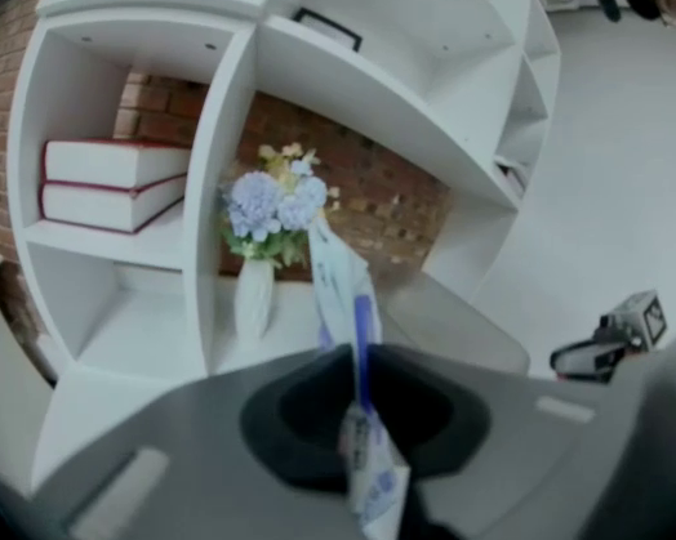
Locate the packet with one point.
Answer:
[357,346]

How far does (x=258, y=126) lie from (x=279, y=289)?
410 mm

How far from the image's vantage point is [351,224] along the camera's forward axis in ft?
1.930

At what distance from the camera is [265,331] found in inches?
18.02

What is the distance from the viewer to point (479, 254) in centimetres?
52.8

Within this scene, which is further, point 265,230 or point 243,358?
point 243,358

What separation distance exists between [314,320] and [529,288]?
623 mm

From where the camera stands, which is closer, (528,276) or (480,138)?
(480,138)

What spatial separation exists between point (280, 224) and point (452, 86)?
20.24 inches

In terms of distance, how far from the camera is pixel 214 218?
262mm

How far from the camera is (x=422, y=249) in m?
0.770

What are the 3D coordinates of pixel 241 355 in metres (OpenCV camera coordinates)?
(-0.204, 0.181, 0.382)

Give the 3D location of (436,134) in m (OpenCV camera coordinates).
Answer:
(0.149, -0.207, 0.232)

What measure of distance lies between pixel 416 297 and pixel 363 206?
309 mm

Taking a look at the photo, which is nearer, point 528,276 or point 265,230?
point 265,230

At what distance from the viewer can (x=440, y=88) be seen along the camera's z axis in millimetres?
326

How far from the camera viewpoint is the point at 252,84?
209 millimetres

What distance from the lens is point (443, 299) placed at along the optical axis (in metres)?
0.434
